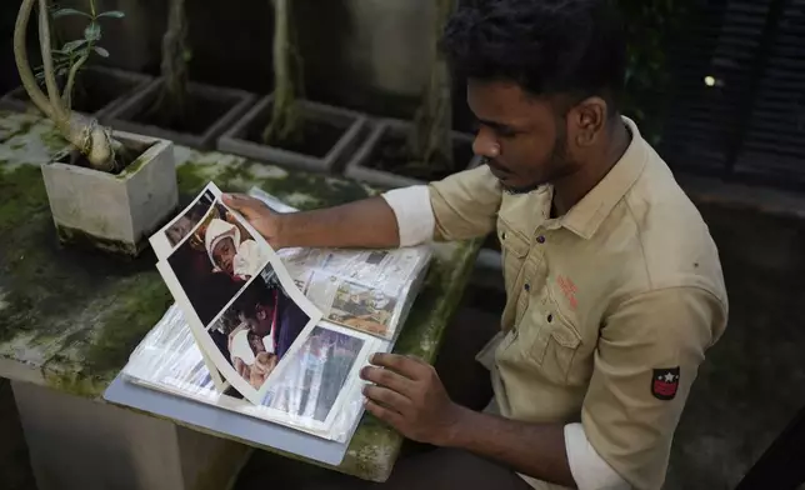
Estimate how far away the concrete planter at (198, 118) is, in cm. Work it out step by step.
Opposite edges: (102, 121), (256, 95)
Actual size ~ 38.0 cm
Size in pixels = sqrt((256 - 102)**2 + (121 - 95)**2) = 156 px
Focal length ~ 830 px
Distance = focal length * actual size / size in pixels = 830 * 38.0 / 156 = 202.2 cm
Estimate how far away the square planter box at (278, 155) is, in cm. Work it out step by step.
Opposite edges: (216, 146), (367, 117)
Actual size ~ 36.2 cm
Size in pixels = sqrt((367 - 216)**2 + (146 - 117)**2) = 154 px
Distance = focal length * actual size / size in pixels = 830 * 36.2 / 154 = 195.1 cm
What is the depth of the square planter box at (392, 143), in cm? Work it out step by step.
Opposite edges: (362, 142), (478, 163)
Actual size ~ 27.4 cm
Size in pixels = sqrt((478 - 362)**2 + (163 - 142)**2) = 118 px
Distance = focal length * actual size / size in pixels = 830 * 27.4 / 118 = 192.7 cm
